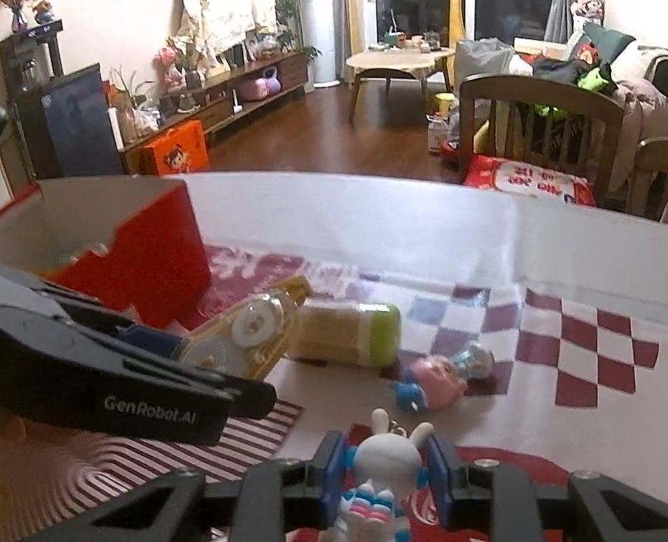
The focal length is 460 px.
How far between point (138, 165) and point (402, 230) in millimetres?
2512

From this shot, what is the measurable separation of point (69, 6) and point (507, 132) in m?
2.525

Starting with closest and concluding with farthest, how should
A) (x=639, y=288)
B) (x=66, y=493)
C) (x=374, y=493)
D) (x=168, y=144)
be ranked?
(x=374, y=493) → (x=66, y=493) → (x=639, y=288) → (x=168, y=144)

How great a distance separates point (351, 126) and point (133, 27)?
5.858 ft

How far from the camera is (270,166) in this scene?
2833 millimetres

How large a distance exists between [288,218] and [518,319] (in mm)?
301

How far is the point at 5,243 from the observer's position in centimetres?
46.8

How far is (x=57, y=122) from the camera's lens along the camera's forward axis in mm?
1947

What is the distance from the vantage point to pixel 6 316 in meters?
0.114

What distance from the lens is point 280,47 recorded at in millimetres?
4063

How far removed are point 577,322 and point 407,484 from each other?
272mm

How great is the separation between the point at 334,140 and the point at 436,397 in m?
3.037

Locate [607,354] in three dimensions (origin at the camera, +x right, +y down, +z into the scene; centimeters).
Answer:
(20.9, 6.0, 30.8)

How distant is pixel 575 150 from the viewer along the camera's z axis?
61.17 inches

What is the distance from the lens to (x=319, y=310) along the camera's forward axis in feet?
1.058

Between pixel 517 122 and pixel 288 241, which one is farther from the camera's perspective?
pixel 517 122

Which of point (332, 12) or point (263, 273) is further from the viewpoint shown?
point (332, 12)

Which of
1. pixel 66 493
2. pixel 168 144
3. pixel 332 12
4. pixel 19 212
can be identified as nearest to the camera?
pixel 66 493

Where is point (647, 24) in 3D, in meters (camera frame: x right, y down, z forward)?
(1.789, -1.589, 2.026)

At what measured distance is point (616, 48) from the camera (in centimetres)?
215.7

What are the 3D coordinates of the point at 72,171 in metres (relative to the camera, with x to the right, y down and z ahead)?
(-1.357, -0.551, 2.099)

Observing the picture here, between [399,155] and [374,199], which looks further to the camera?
[399,155]

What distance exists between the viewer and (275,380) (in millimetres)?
330
